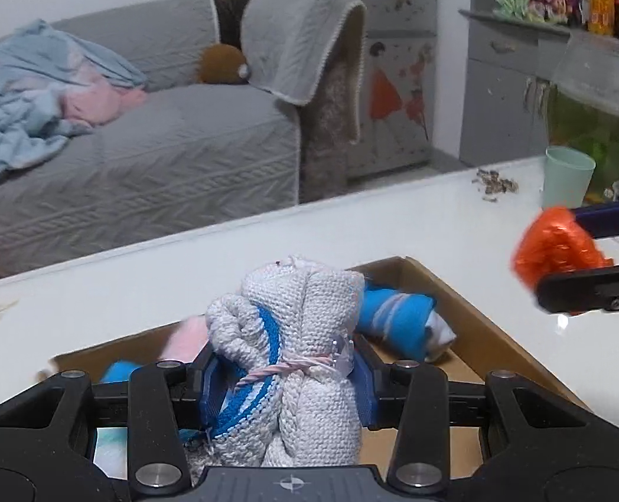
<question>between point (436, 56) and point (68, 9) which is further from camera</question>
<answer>point (436, 56)</answer>
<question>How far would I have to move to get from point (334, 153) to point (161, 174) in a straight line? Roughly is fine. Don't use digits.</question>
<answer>fifty-six centimetres</answer>
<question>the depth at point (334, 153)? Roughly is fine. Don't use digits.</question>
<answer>one hundred forty centimetres</answer>
